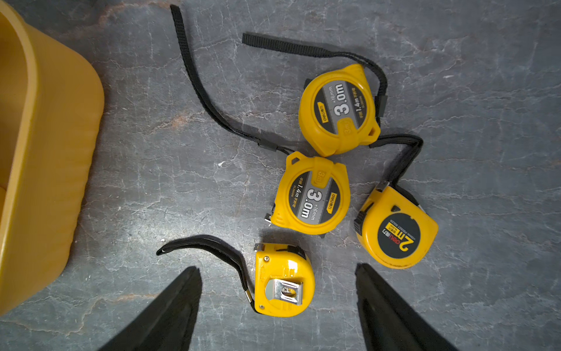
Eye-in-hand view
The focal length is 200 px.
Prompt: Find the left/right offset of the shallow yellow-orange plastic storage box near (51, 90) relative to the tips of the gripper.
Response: Measured left/right from the fingertips, the shallow yellow-orange plastic storage box near (51, 90) sits 0.164 m left.

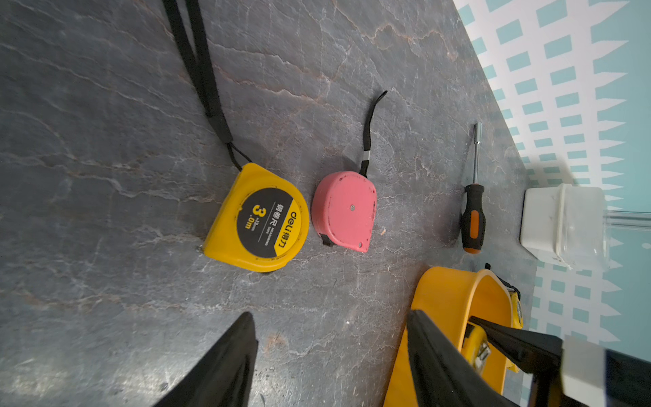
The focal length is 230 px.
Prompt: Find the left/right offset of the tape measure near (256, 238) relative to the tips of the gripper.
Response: Measured left/right from the fingertips, the tape measure near (256, 238) sits 0.042 m left.

